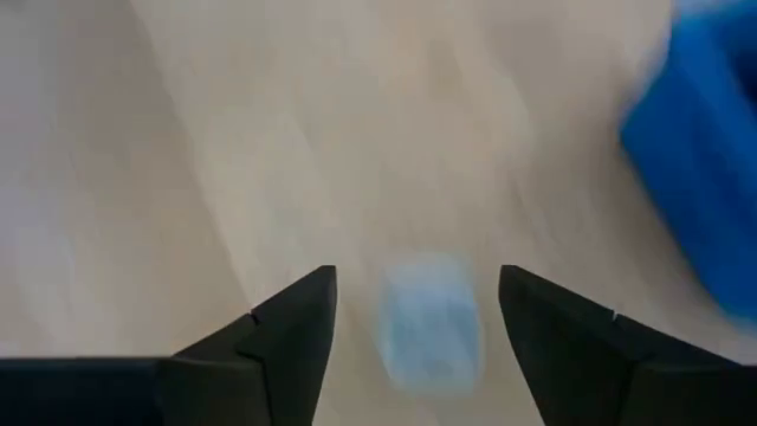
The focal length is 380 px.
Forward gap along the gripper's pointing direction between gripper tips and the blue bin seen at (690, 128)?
about 0.024m

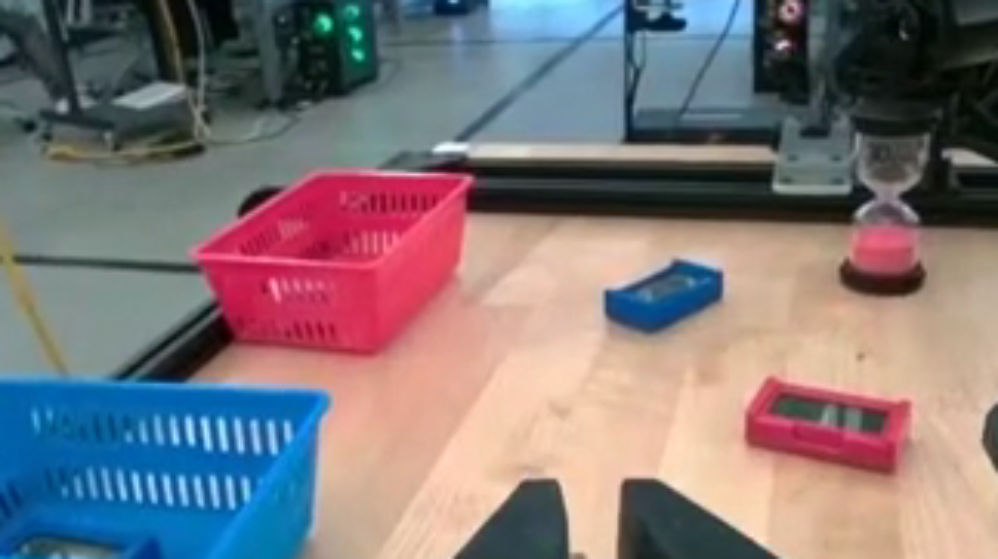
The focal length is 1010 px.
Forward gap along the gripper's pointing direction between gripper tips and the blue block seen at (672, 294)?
about 0.420m

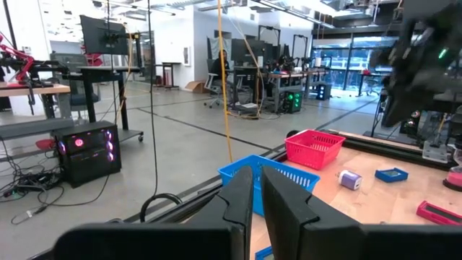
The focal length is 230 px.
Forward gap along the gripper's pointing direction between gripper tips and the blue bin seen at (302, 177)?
about 0.288m

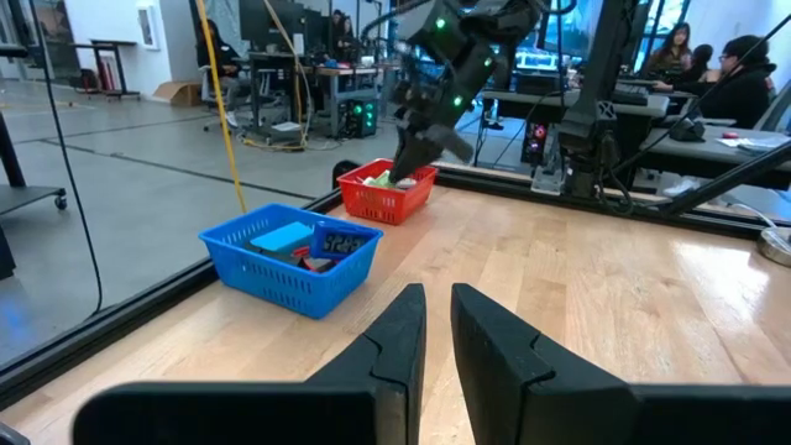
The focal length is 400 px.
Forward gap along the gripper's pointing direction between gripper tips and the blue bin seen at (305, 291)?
about 0.217m

